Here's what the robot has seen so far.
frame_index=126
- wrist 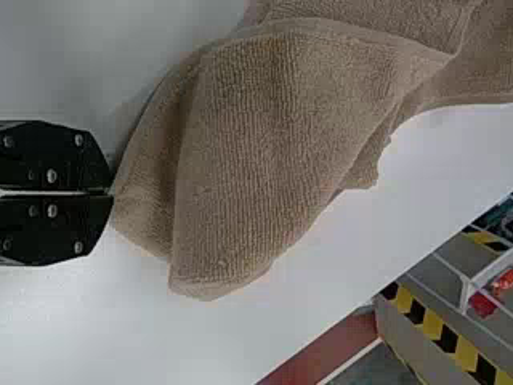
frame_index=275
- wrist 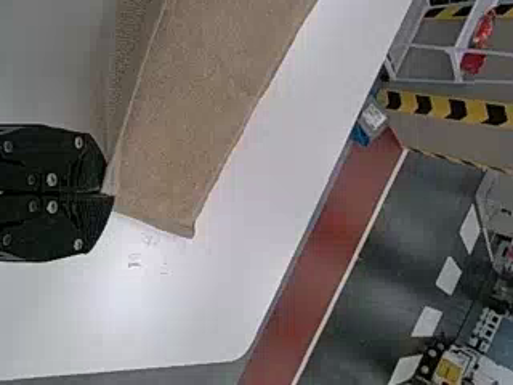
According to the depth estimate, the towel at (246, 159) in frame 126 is 0.191 m from the camera.
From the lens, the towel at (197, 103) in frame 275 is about 0.370 m away.
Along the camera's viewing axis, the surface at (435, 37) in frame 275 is 2.328 m out.
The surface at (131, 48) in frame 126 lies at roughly 0.180 m from the camera.
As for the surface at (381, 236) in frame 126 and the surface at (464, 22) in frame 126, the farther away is the surface at (381, 236) in frame 126.
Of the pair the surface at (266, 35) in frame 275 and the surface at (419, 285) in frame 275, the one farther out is the surface at (419, 285) in frame 275.
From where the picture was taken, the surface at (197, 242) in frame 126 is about 0.194 m away.
